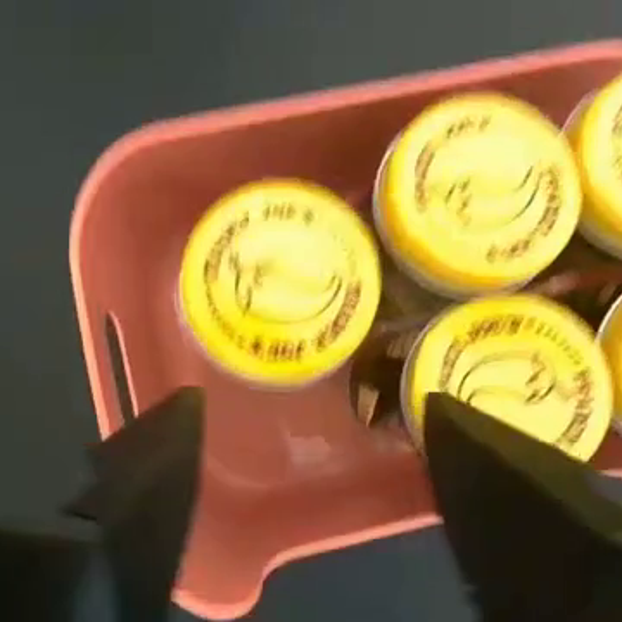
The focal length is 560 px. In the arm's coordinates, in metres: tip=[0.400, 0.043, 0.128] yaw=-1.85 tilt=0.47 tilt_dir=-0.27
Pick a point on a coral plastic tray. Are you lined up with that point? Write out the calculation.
Coral plastic tray: at (125, 206)
Going straight down, the gripper lands at: (290, 390)
Error right in the picture ≈ -0.056 m
Error up in the picture ≈ 0.060 m
Picture right, in the arm's axes = (cos(yaw), sin(yaw)) = (cos(-1.85), sin(-1.85)) = (-0.276, -0.961)
Picture up, in the arm's axes = (-sin(yaw), cos(yaw)) = (0.961, -0.276)
Move = error right * picture right + error up * picture up = -0.056 * (-0.276, -0.961) + 0.060 * (0.961, -0.276) = (0.073, 0.037) m
New position = tip + move = (0.400, 0.043) + (0.073, 0.037) = (0.473, 0.080) m
Distance to move = sqrt(0.073^2 + 0.037^2) = 0.082 m
Lined up (within 0.02 m)? 0.082 >= 0.02, so no
